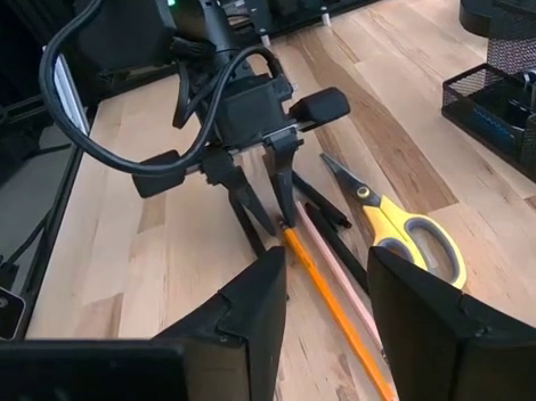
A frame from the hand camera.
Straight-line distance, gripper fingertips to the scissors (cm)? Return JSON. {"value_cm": 19.8}
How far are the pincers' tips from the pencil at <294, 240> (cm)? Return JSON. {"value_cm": 21.1}
